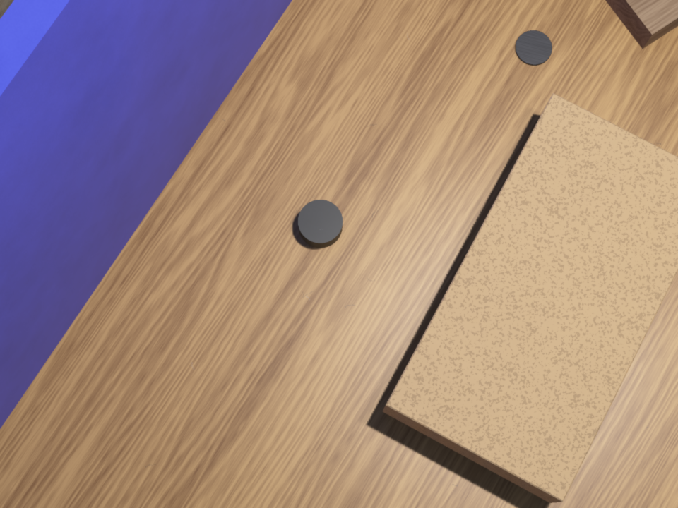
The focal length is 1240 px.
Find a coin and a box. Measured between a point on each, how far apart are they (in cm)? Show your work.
Coin: pixel (533, 47), depth ≈ 86.0 cm
Box: pixel (548, 303), depth ≈ 77.7 cm
Gap across the image ≈ 17.4 cm
Depth gap = 86.0 - 77.7 = 8.3 cm
Distance = sqrt(gap across the image^2 + depth gap^2) = sqrt(17.4^2 + 8.3^2) = 19.3 cm
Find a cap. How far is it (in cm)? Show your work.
Position in the image: (320, 224)
Edges: (320, 200), (320, 248)
Apparent size = 248 - 200 = 48 px
Actual size ≈ 3.2 cm
Distance from the camera = focal length * actual size / apparent size = 1240 * 3.2 / 48 = 82.7 cm
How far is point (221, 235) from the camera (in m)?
0.831
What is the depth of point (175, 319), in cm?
81.9
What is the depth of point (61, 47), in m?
0.552
